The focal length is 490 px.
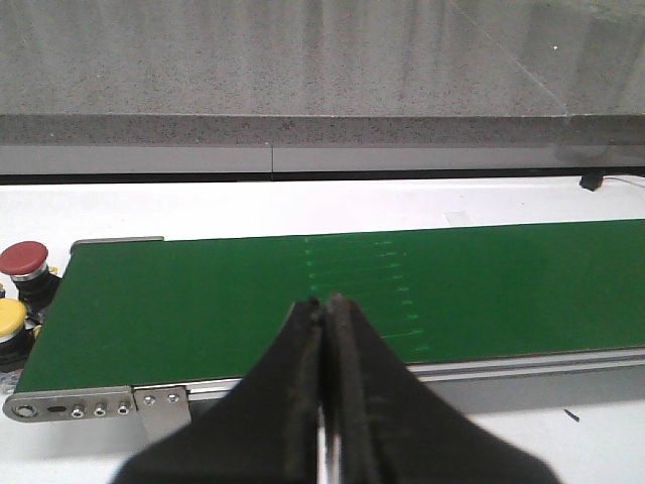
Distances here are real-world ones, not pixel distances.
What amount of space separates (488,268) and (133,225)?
1.260 feet

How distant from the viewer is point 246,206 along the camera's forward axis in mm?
600

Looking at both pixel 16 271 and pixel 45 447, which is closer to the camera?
pixel 45 447

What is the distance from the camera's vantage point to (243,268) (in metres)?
0.42

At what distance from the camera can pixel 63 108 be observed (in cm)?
57.8

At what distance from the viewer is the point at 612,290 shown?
0.41 metres

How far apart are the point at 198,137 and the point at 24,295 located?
0.26 meters

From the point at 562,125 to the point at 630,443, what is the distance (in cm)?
38.0

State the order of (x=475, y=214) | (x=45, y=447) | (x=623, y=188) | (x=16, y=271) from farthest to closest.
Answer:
(x=623, y=188)
(x=475, y=214)
(x=16, y=271)
(x=45, y=447)

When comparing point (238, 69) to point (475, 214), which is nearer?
point (475, 214)

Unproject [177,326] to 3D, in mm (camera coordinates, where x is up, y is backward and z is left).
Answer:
(-79, -369, 108)

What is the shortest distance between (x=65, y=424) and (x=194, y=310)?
0.419ft

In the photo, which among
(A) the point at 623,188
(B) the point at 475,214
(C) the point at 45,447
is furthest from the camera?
(A) the point at 623,188

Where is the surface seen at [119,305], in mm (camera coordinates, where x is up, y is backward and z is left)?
(-66, -383, 157)

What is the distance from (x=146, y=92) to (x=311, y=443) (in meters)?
0.62

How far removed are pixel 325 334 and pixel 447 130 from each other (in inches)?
21.42

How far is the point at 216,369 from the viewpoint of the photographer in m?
0.34

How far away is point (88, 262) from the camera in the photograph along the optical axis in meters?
0.42

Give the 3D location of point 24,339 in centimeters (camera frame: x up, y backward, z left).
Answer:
(-9.1, -38.1, 22.8)

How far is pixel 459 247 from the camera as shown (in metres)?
0.45

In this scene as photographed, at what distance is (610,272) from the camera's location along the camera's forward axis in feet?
1.40

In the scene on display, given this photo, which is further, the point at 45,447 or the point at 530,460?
the point at 45,447

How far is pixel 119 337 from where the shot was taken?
0.36 m
